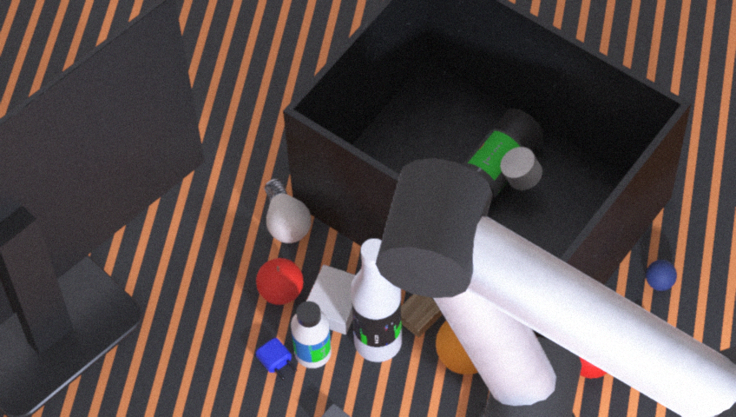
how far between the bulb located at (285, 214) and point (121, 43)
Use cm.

40

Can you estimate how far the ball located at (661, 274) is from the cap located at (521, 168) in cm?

22

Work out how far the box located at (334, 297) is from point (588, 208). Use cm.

36

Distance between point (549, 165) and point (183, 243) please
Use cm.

50

